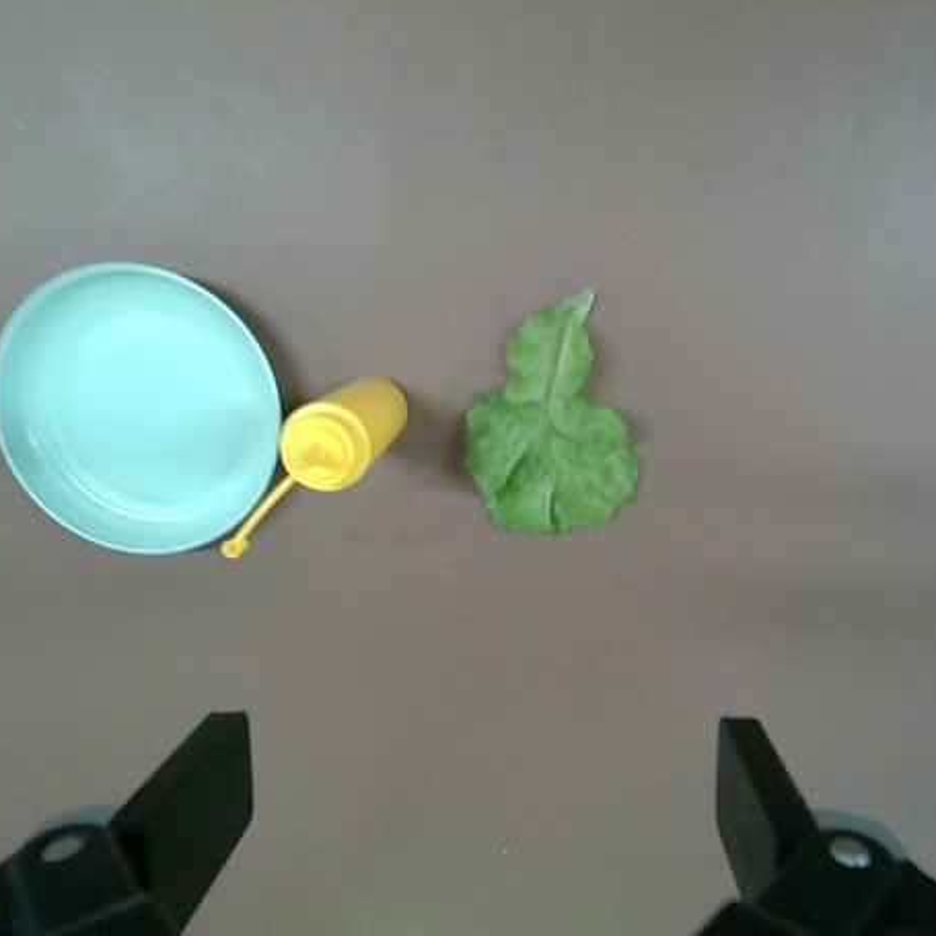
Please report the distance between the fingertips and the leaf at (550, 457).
The gap is 0.388 m.
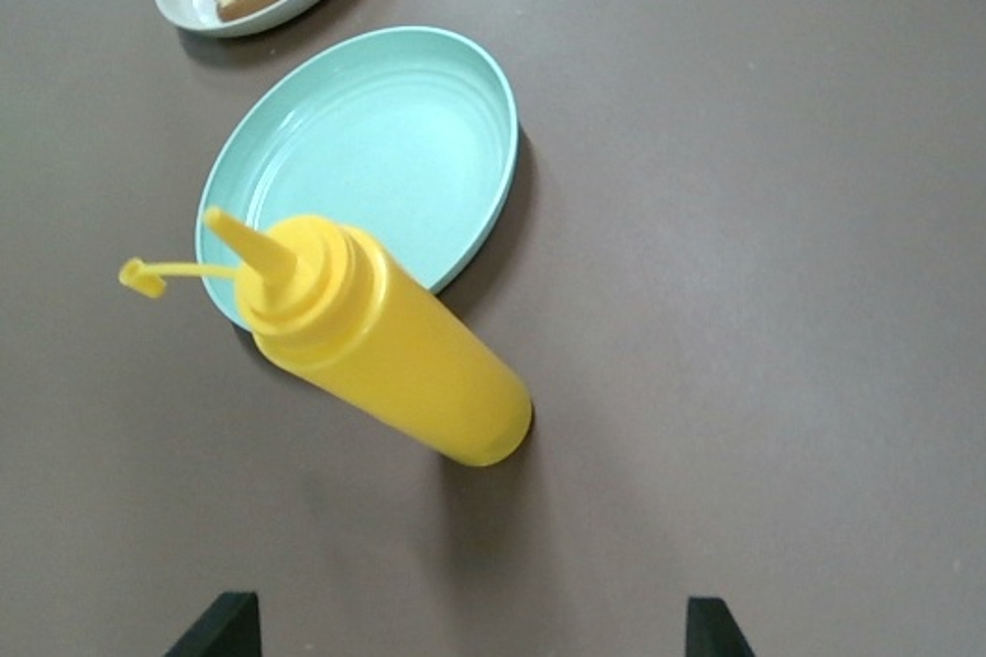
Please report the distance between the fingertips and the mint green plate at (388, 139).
The gap is 0.318 m.
